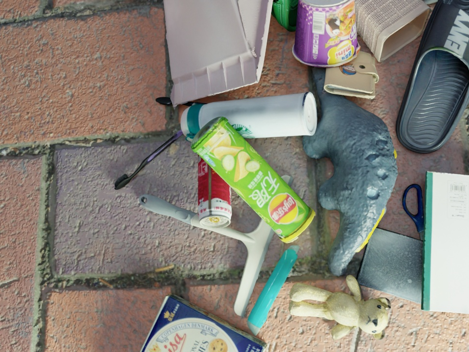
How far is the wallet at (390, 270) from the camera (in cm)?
70.3
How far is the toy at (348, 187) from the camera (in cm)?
71.5
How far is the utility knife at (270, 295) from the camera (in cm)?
73.6
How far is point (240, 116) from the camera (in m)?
0.694
